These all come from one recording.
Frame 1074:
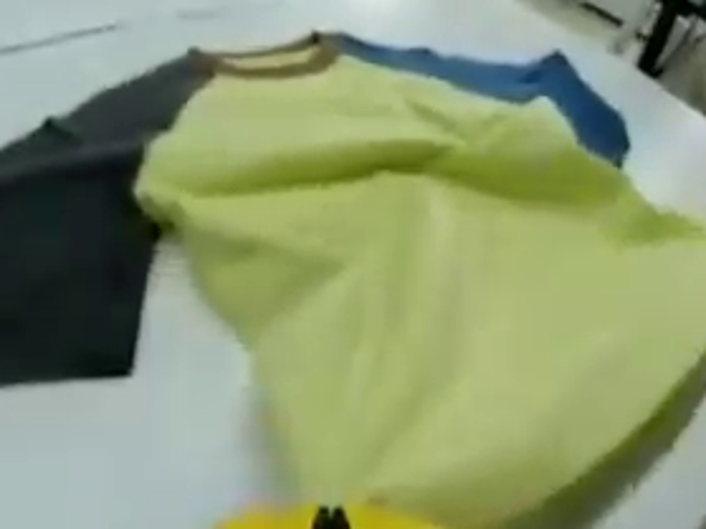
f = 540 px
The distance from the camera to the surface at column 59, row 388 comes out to 19 centimeters.
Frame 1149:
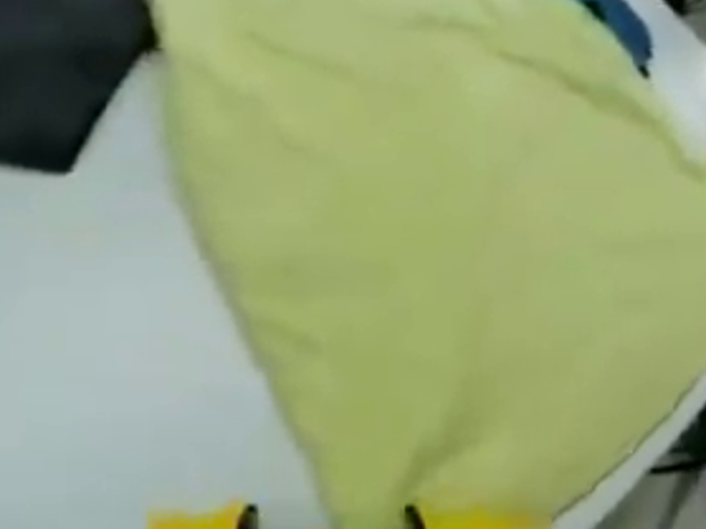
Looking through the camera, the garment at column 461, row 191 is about 22 centimeters away.
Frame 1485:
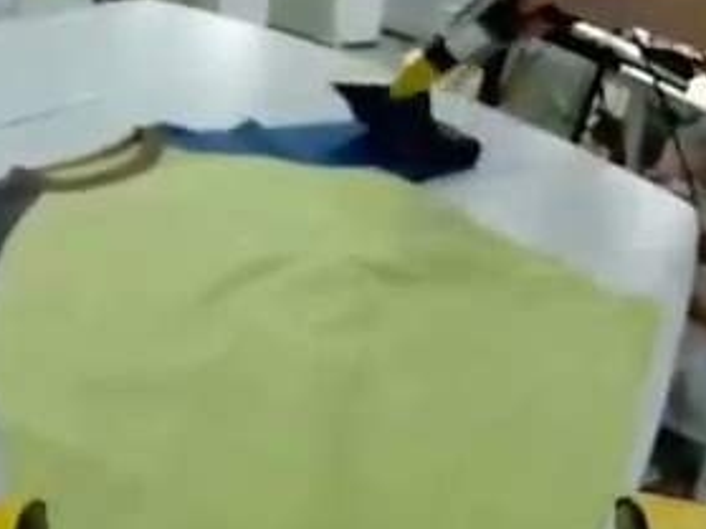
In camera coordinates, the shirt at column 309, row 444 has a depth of 22 centimeters.
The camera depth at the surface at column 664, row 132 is 172 centimeters.
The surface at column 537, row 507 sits 21 centimeters from the camera.
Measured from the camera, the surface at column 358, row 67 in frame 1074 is 43 centimeters away.
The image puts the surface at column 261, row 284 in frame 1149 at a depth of 17 centimeters.
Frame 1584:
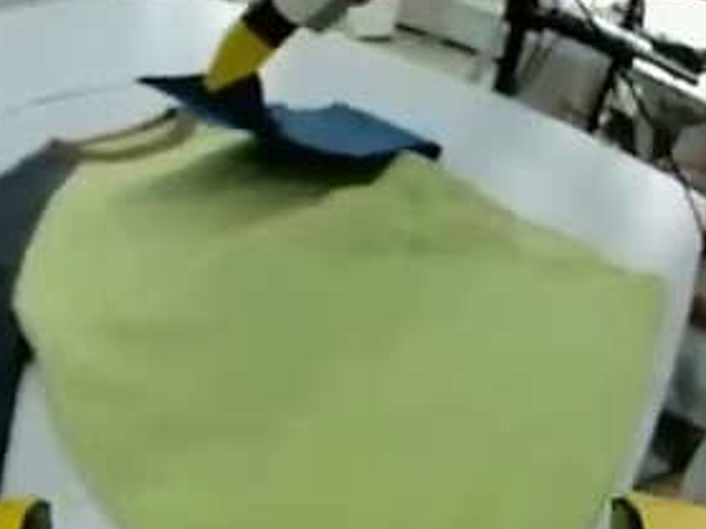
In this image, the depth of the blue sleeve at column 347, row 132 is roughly 46 centimeters.
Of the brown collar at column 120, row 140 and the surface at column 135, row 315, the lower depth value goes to the surface at column 135, row 315.
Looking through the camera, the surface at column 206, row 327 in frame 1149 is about 15 centimeters away.
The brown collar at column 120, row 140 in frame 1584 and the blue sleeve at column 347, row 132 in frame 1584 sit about 20 centimeters from each other.
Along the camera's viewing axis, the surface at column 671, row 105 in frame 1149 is 37 centimeters out.
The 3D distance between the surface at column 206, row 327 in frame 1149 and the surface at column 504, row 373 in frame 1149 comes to 10 centimeters.
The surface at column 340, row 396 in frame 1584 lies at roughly 24 centimeters from the camera.
